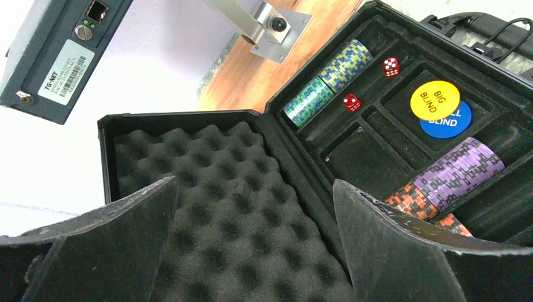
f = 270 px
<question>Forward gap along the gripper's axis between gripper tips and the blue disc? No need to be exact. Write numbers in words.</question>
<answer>thirteen centimetres</answer>
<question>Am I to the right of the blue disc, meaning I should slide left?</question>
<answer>no</answer>
